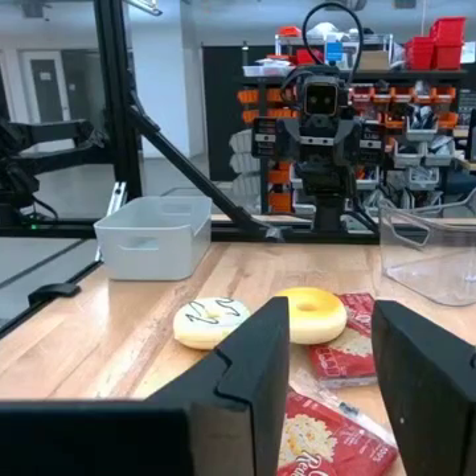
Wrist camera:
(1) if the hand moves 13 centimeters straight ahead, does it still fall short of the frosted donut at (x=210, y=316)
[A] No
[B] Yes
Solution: [B] Yes
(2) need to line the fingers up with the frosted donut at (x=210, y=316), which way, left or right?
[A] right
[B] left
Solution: [B] left
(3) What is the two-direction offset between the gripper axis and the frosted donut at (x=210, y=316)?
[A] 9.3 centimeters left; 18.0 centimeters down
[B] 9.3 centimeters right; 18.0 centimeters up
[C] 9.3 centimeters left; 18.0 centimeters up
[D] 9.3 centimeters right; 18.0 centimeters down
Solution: [A] 9.3 centimeters left; 18.0 centimeters down
